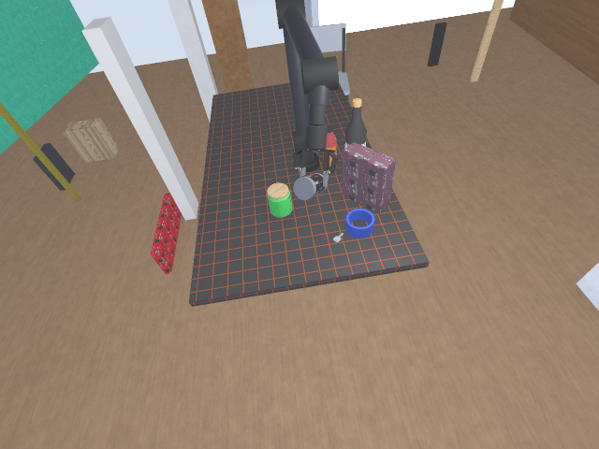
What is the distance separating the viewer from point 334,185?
1.22 metres

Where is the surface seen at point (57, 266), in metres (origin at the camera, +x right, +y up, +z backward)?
(-1.750, -0.301, -2.272)

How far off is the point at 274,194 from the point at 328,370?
1.04 metres

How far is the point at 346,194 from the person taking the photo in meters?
1.16

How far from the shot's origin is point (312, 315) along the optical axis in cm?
182.7

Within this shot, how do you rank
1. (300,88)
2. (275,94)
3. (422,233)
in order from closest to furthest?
(300,88) < (275,94) < (422,233)

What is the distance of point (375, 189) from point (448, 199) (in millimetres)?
1554

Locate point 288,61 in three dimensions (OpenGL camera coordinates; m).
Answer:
(-0.036, 0.547, -1.053)

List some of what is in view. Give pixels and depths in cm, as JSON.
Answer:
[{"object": "bottle", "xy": [309, 186], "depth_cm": 84.5}, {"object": "box", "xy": [367, 177], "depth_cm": 102.6}, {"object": "jar", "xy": [279, 199], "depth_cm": 106.7}]

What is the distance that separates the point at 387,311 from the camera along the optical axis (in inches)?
70.72

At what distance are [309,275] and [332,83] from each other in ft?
1.77

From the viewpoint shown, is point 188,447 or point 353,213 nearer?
point 353,213

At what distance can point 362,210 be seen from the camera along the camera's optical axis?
3.459 feet

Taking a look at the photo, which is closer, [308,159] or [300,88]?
[300,88]

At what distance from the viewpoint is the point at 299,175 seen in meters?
1.28

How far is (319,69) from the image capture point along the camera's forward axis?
77.4 cm

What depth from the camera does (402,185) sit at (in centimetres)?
247.5

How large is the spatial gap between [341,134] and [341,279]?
76.7 cm
